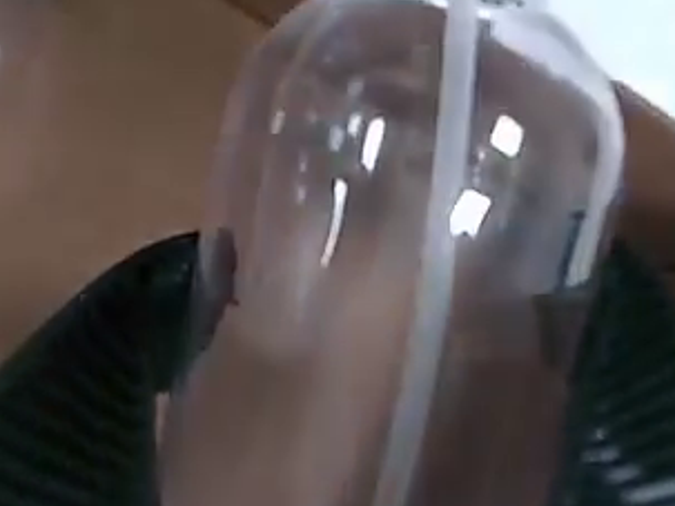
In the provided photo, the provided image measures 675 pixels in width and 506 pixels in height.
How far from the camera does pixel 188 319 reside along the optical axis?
0.408ft

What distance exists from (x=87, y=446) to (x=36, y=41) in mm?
112

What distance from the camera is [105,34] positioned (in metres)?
0.192

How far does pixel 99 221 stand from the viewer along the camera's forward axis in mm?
186

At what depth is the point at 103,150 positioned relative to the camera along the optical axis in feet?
0.618

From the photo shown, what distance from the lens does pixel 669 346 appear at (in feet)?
0.370

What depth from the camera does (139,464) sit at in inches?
3.98

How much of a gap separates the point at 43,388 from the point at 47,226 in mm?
86

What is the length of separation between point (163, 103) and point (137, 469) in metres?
0.104

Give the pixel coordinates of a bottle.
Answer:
(406, 119)

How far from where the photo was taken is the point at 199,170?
190 millimetres

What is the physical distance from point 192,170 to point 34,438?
0.097 meters

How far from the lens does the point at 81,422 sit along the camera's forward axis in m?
0.102

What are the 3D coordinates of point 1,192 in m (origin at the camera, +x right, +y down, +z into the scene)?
(-0.061, -0.011, 0.185)

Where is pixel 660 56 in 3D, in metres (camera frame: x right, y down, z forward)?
(0.063, -0.038, 0.192)
